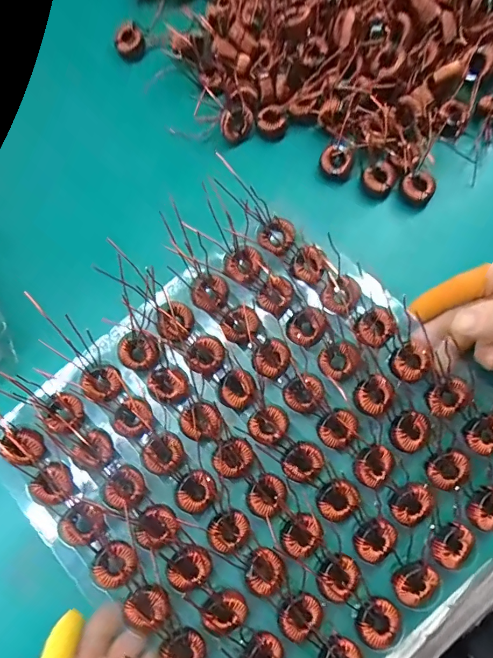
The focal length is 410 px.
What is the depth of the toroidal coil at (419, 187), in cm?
33.1
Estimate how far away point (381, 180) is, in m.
0.328
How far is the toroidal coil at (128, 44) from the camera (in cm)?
36.1
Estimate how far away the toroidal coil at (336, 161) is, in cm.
33.2
